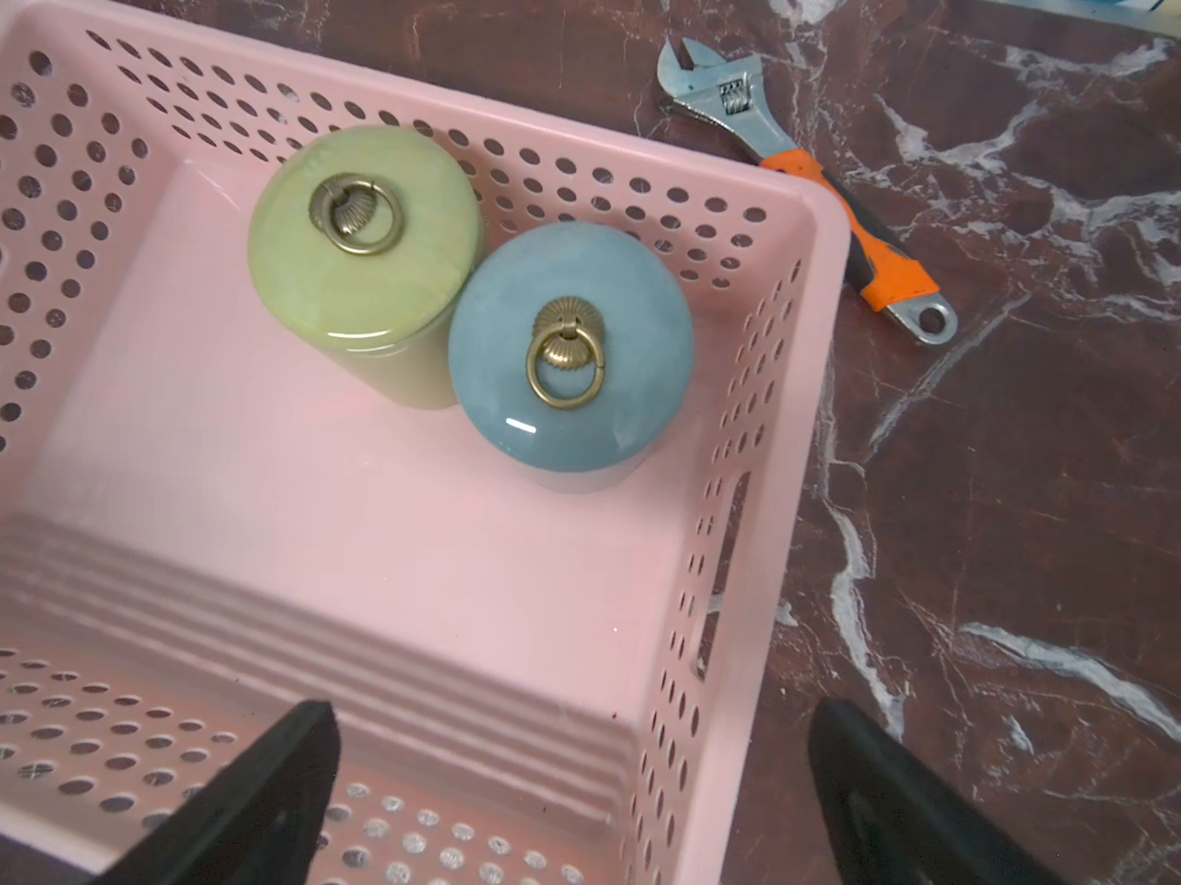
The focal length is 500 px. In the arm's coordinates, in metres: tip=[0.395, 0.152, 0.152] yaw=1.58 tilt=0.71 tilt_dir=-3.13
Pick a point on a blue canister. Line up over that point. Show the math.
Blue canister: at (570, 339)
Going straight down, the gripper lands at: (573, 640)
Offset right in the picture ≈ -0.001 m
Offset up in the picture ≈ 0.090 m
Picture right, in the arm's axes = (cos(yaw), sin(yaw)) = (cos(1.58), sin(1.58)) = (-0.009, 1.000)
Picture up, in the arm's axes = (-sin(yaw), cos(yaw)) = (-1.000, -0.009)
Move = offset right × picture right + offset up × picture up = -0.001 × (-0.009, 1.000) + 0.090 × (-1.000, -0.009) = (-0.090, -0.002) m
Target = tip + move = (0.395, 0.152) + (-0.090, -0.002) = (0.305, 0.150) m
Distance to move = √((-0.090)² + (-0.002)²) = 0.090 m
Lined up to begin with (within 0.02 m)? 0.090 ≥ 0.02, so no
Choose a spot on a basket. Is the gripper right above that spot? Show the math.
Basket: at (178, 541)
Going straight down, the gripper lands at: (573, 640)
Offset right in the picture ≈ -0.189 m
Offset up in the picture ≈ 0.040 m
Picture right, in the arm's axes = (cos(yaw), sin(yaw)) = (cos(1.58), sin(1.58)) = (-0.009, 1.000)
Picture up, in the arm's axes = (-sin(yaw), cos(yaw)) = (-1.000, -0.009)
Move = offset right × picture right + offset up × picture up = -0.189 × (-0.009, 1.000) + 0.040 × (-1.000, -0.009) = (-0.038, -0.189) m
Target = tip + move = (0.395, 0.152) + (-0.038, -0.189) = (0.357, -0.037) m
Distance to move = √((-0.038)² + (-0.189)²) = 0.193 m
Lined up (within 0.02 m)? 0.193 ≥ 0.02, so no
